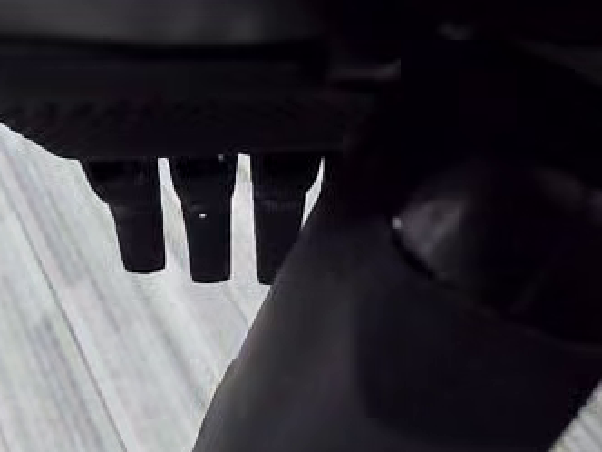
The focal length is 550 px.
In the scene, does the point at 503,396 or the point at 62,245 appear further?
the point at 62,245

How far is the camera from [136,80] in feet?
0.190

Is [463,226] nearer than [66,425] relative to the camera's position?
Yes

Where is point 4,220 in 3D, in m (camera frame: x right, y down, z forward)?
(-0.384, -0.007, 0.685)

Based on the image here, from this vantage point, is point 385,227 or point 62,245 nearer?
point 385,227

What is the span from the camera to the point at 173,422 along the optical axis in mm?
547

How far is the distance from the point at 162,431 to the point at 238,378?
0.521 m

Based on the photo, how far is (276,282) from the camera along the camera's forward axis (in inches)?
3.03

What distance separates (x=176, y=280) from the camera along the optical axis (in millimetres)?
623

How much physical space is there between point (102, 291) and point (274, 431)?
1.976 feet

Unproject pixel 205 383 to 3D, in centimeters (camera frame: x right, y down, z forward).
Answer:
(-10.1, 16.9, 56.4)

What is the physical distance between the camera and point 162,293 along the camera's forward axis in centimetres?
61.7

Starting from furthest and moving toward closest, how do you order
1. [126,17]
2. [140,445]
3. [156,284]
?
[156,284] → [140,445] → [126,17]

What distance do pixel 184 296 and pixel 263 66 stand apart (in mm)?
581

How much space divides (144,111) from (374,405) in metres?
0.043

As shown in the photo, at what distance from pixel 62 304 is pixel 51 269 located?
0.165 ft

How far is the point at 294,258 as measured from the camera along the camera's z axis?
7.1 cm

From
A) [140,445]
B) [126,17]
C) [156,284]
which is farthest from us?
[156,284]

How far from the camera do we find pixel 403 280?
5.5 centimetres

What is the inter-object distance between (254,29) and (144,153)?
29mm

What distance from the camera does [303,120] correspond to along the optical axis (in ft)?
0.217

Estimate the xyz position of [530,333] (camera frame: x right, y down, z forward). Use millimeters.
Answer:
(20, 10, 50)

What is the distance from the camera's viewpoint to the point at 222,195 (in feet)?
0.421
